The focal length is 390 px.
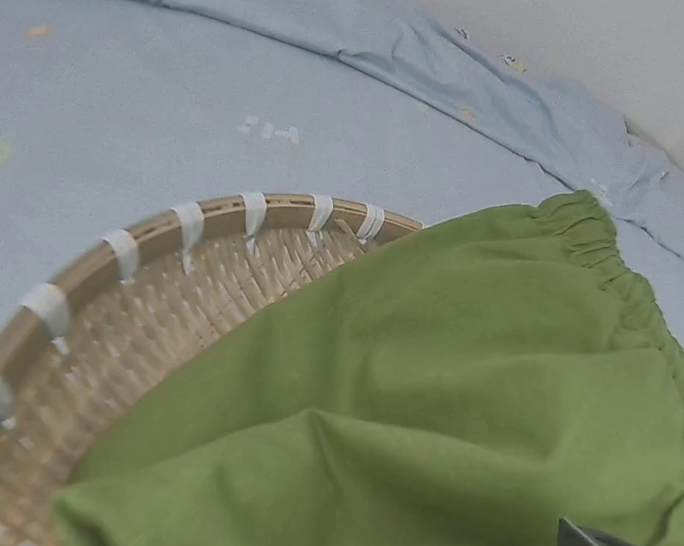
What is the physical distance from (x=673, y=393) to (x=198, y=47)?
1.568 ft

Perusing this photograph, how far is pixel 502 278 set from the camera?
0.407 ft

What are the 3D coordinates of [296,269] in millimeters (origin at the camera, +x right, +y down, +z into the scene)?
(-19, -2, 165)

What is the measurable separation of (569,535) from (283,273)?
0.137m

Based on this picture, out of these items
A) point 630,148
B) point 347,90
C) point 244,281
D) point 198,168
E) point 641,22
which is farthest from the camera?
point 641,22

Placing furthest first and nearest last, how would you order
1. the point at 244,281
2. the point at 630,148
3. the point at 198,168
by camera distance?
the point at 630,148 > the point at 198,168 > the point at 244,281

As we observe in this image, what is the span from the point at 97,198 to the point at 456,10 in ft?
4.739

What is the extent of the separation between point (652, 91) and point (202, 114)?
1761mm

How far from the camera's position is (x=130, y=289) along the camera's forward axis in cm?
11.8

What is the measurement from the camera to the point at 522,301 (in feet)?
0.392

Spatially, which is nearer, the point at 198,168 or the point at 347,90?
the point at 198,168

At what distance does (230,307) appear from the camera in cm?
15.2

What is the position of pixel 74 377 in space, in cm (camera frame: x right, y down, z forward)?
(-8.3, 2.9, 10.4)

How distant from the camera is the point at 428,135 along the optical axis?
41.5 cm

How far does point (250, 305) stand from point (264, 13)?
0.441 meters

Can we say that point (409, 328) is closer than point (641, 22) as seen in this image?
Yes

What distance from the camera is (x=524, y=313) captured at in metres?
0.117

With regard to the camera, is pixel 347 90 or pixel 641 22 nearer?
pixel 347 90

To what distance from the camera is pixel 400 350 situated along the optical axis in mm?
119

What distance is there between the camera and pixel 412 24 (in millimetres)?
503

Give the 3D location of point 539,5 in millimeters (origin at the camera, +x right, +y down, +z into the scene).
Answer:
(657, -971, 1147)

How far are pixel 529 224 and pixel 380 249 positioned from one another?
0.060 meters

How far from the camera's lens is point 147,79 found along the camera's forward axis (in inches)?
12.45
